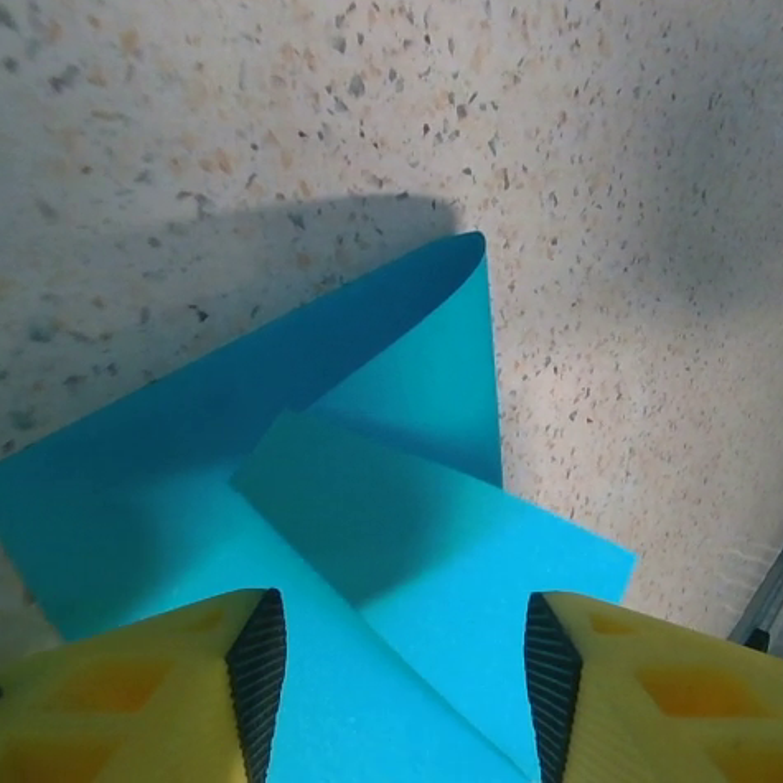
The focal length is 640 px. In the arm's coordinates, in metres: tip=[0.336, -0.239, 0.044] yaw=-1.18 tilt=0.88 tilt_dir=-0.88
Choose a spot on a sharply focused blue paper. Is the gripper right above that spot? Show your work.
Sharply focused blue paper: at (122, 523)
Spot straight below the gripper: (278, 556)
Gap right in the image ~ -0.025 m
Gap up in the image ~ 0.015 m
Image right, in the arm's axes = (cos(yaw), sin(yaw)) = (cos(-1.18), sin(-1.18)) = (0.381, -0.925)
Image up, in the arm's axes = (-sin(yaw), cos(yaw)) = (0.925, 0.381)
Move = gap right * image right + gap up * image up = -0.025 * (0.381, -0.925) + 0.015 * (0.925, 0.381) = (0.004, 0.029) m
New position = tip + move = (0.336, -0.239) + (0.004, 0.029) = (0.340, -0.210) m
Distance to move = sqrt(0.004**2 + 0.029**2) = 0.029 m
Lined up (within 0.02 m)? 0.029 >= 0.02, so no
